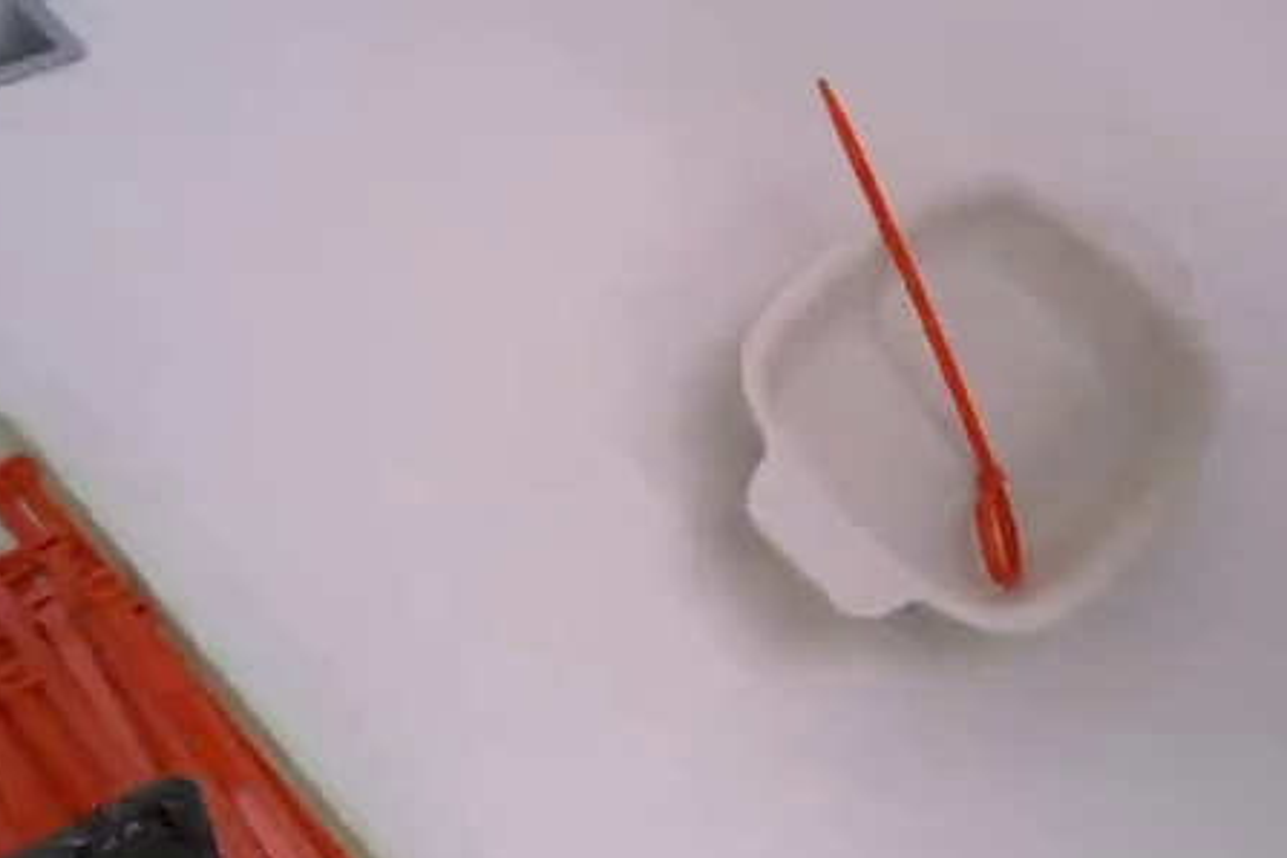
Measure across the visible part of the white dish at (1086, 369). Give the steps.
Physical size ≈ 14.8 cm
Edges: (814, 263), (1118, 566)
Apparent size = √((1118 − 814)² + (566 − 263)²) = 429 px
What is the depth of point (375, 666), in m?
0.317
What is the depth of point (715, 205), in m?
0.453
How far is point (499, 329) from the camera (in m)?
0.389
